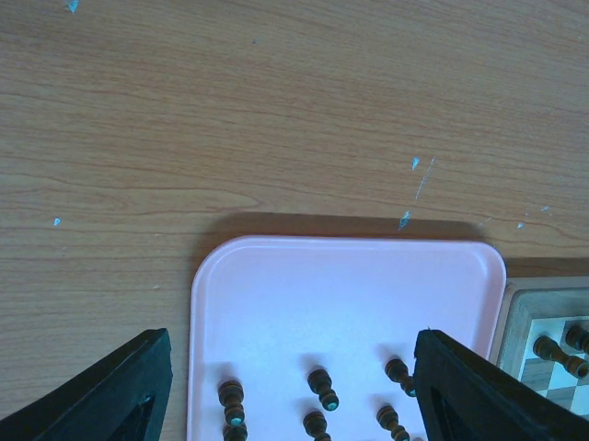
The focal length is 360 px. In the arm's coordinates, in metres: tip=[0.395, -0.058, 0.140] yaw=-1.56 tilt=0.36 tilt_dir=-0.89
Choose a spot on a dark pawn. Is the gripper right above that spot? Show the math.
Dark pawn: pixel (319, 380)
Where the gripper would land: (236, 243)
Error right in the image ~ 0.052 m
Error up in the image ~ -0.101 m
Image right, in the arm's axes = (cos(yaw), sin(yaw)) = (cos(-1.56), sin(-1.56)) = (0.011, -1.000)
Image up, in the arm's axes = (-sin(yaw), cos(yaw)) = (1.000, 0.011)
Move = error right * image right + error up * image up = 0.052 * (0.011, -1.000) + (-0.101) * (1.000, 0.011) = (-0.100, -0.053) m
Goal = tip + move = (0.395, -0.058) + (-0.100, -0.053) = (0.295, -0.111) m
Distance to move = sqrt((-0.100)**2 + (-0.053)**2) = 0.113 m
Lined up (within 0.02 m)? 0.113 >= 0.02, so no
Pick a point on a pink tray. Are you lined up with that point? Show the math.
Pink tray: pixel (282, 307)
Where the gripper would land: (236, 243)
Error right in the image ~ 0.028 m
Error up in the image ~ -0.047 m
Image right, in the arm's axes = (cos(yaw), sin(yaw)) = (cos(-1.56), sin(-1.56)) = (0.011, -1.000)
Image up, in the arm's axes = (-sin(yaw), cos(yaw)) = (1.000, 0.011)
Move = error right * image right + error up * image up = 0.028 * (0.011, -1.000) + (-0.047) * (1.000, 0.011) = (-0.047, -0.029) m
Goal = tip + move = (0.395, -0.058) + (-0.047, -0.029) = (0.348, -0.087) m
Distance to move = sqrt((-0.047)**2 + (-0.029)**2) = 0.055 m
Lined up (within 0.02 m)? 0.055 >= 0.02, so no
